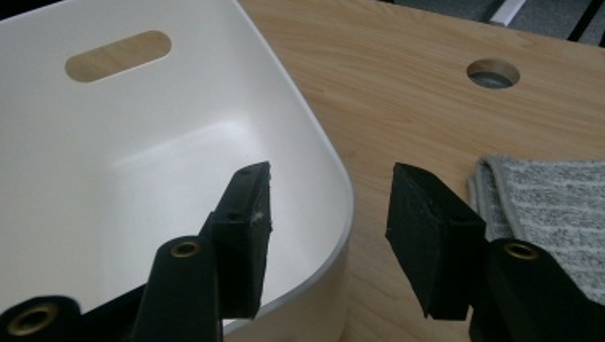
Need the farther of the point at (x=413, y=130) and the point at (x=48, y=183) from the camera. The point at (x=413, y=130)
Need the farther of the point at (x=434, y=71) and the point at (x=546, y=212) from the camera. The point at (x=434, y=71)
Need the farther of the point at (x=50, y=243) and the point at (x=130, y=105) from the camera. The point at (x=130, y=105)
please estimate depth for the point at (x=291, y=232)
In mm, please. ~245 millimetres
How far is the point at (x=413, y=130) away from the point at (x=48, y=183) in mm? ~304 millimetres
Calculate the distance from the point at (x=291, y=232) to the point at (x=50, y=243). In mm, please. ~165 millimetres
